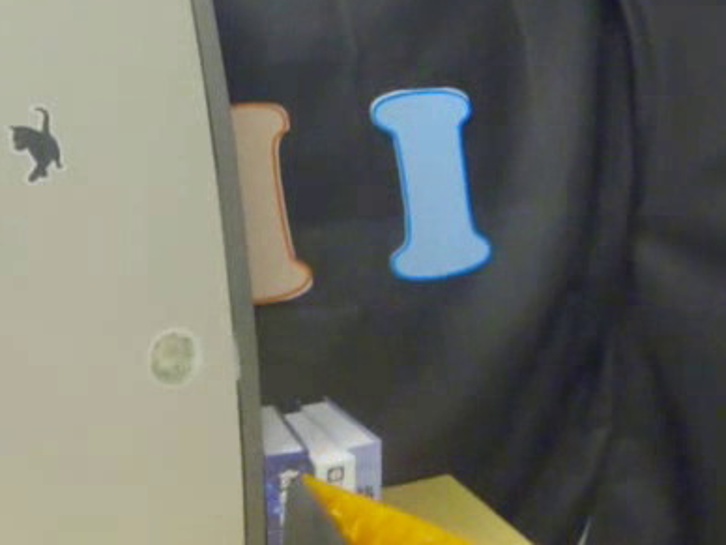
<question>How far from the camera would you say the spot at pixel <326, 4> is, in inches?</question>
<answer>Its depth is about 14.5 inches.</answer>
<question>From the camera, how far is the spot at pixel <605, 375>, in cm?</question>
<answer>It's roughly 48.9 centimetres from the lens.</answer>
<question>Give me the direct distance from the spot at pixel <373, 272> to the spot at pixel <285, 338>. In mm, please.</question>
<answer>The distance is about 75 millimetres.</answer>
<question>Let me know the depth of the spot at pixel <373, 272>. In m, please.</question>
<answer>About 0.398 metres.</answer>
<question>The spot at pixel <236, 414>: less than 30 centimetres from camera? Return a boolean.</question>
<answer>True</answer>
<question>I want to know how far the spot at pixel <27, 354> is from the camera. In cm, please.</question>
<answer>15.1 centimetres, roughly.</answer>
